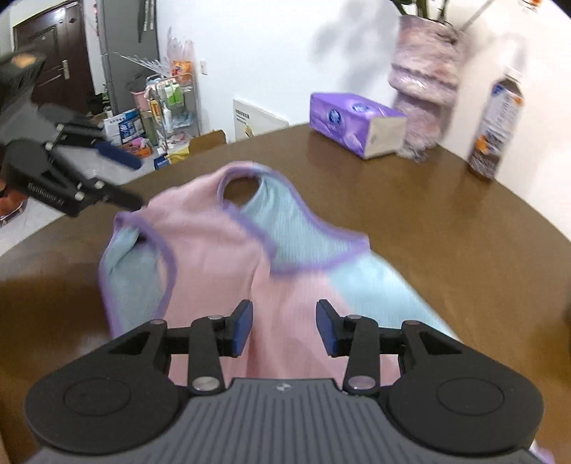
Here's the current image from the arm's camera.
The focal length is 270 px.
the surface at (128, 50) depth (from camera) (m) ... 1.619
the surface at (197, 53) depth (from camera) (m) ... 1.190
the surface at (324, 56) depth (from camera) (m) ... 0.599
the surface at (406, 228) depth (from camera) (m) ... 0.269
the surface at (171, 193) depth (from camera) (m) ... 0.273
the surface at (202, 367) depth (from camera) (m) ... 0.062
